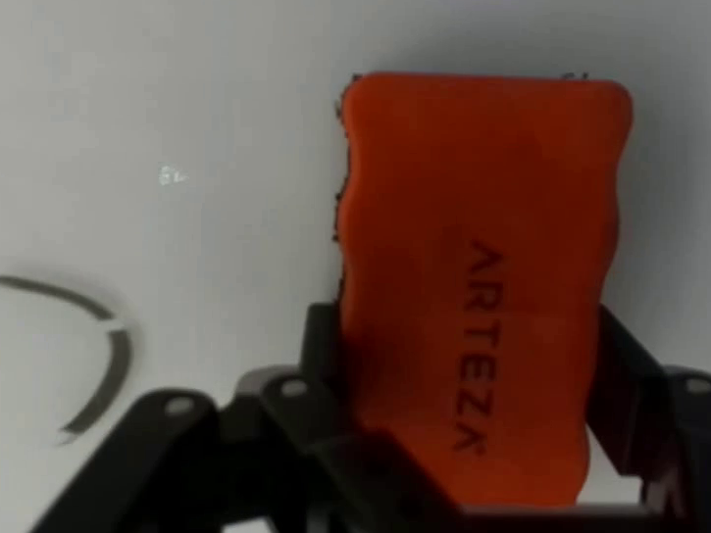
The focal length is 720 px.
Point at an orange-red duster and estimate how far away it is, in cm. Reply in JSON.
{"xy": [477, 287], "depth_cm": 14.0}
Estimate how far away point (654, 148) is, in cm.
16.9
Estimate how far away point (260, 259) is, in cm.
16.3
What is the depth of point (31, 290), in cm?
15.7
